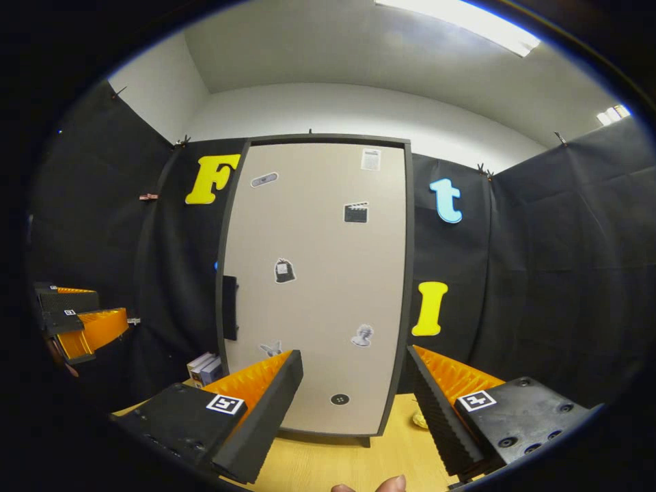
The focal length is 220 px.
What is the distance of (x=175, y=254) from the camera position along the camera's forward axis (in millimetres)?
821

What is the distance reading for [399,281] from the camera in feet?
1.20

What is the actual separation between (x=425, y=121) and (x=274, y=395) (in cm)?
166.7

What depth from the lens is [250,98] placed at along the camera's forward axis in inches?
39.39

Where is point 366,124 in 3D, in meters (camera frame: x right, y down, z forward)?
(0.217, -0.849, 1.146)

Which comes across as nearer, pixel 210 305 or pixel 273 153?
pixel 273 153

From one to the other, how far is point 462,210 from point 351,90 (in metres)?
1.18

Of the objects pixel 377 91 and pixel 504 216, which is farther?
pixel 377 91

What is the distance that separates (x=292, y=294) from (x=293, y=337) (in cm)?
8.9

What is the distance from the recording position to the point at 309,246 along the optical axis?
15.13 inches

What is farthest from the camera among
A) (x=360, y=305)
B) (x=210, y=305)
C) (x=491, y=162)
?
(x=491, y=162)

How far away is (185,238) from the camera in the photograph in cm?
84.4

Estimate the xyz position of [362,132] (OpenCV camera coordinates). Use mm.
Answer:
(188, -772, 1137)

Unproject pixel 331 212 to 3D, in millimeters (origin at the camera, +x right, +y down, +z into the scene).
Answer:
(5, -70, 394)

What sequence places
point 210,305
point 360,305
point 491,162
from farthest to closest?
point 491,162 > point 210,305 > point 360,305

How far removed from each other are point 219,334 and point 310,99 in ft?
4.74

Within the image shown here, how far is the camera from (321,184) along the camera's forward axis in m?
0.40

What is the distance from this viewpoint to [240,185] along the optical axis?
407 mm

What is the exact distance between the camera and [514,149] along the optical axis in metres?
1.11

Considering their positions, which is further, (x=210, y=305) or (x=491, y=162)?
(x=491, y=162)

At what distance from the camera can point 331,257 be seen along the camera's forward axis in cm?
37.9

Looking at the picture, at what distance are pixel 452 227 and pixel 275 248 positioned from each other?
0.98m

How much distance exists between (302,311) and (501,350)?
101.6 cm
